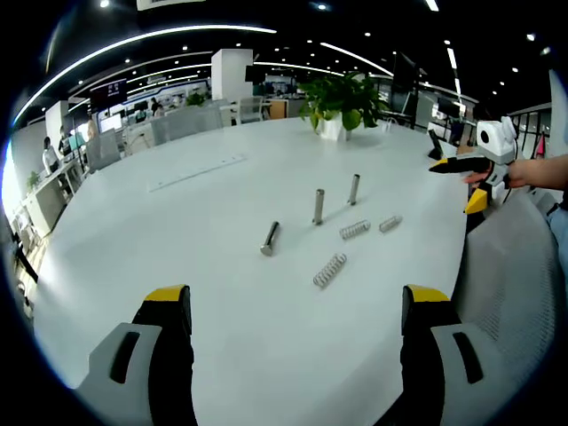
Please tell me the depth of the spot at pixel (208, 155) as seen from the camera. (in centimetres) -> Estimated at 58.5 cm.
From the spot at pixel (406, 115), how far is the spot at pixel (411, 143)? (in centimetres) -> Estimated: 94.1 cm.
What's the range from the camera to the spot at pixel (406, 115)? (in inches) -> I'd say 57.6 in.
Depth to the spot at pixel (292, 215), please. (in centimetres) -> Depth: 31.6 cm.
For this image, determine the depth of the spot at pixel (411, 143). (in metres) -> Looks like 0.870 m.
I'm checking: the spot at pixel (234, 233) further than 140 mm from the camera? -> yes
